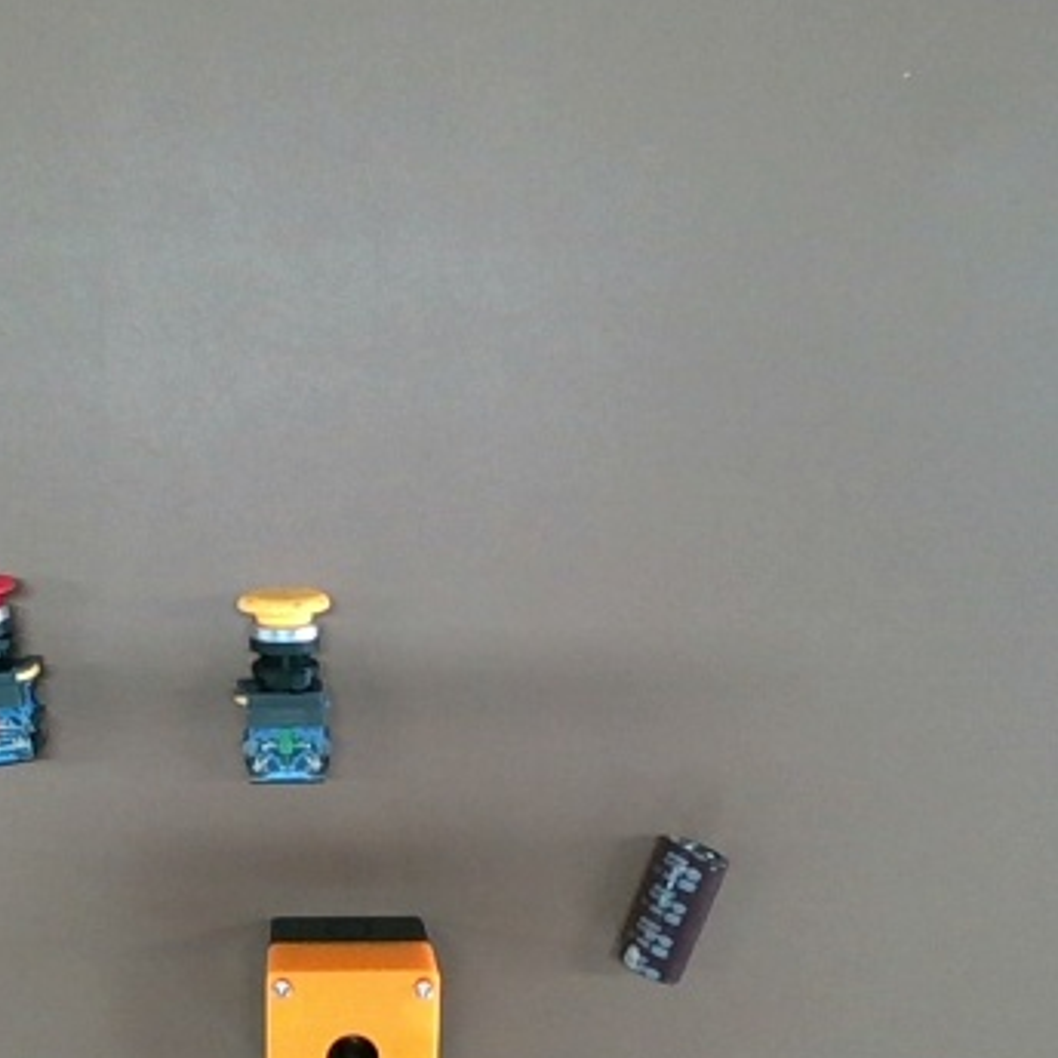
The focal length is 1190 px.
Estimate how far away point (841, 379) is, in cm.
51.0
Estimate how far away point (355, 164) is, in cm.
48.1
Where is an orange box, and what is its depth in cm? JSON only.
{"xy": [352, 1028], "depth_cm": 49.2}
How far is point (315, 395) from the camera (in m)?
0.500
